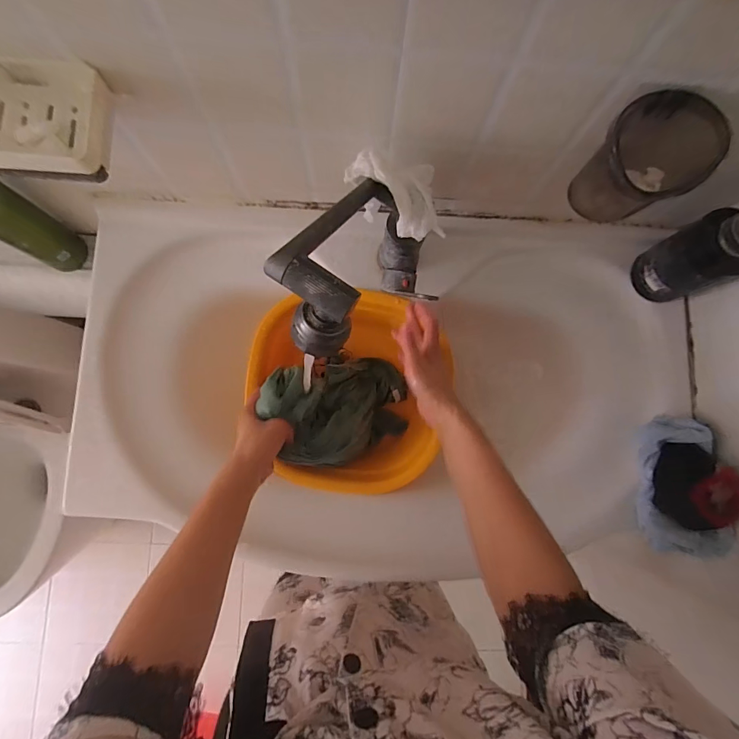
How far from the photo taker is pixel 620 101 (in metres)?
0.35

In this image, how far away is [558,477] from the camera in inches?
24.71

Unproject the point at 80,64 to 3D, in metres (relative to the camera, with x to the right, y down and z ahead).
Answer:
(-0.239, -0.252, 0.331)

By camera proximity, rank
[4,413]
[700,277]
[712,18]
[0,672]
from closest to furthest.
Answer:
1. [712,18]
2. [700,277]
3. [4,413]
4. [0,672]

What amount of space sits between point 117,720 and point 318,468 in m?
0.33

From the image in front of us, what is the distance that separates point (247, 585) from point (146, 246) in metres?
1.17

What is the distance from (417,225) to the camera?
39.7 cm

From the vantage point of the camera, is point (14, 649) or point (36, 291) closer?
point (36, 291)

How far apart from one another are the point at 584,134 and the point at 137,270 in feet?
1.83

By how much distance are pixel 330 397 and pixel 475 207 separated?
321mm

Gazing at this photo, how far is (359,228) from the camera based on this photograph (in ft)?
1.82

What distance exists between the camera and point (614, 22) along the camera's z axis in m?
0.28

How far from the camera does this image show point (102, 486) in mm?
513

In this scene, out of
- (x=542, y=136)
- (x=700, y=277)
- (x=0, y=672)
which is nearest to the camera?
(x=542, y=136)

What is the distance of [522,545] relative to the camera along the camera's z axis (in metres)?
0.37

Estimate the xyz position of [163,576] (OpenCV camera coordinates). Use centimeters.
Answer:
(-17.8, 17.9, 34.5)

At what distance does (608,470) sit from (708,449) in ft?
0.38

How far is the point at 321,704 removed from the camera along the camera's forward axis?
0.31 m

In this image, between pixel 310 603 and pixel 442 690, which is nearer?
pixel 442 690

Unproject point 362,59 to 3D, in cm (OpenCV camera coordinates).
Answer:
(-0.6, -28.2, 36.4)

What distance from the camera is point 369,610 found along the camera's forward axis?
46.6cm

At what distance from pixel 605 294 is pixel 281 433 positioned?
0.49 metres

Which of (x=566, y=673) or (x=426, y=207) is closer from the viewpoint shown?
(x=566, y=673)
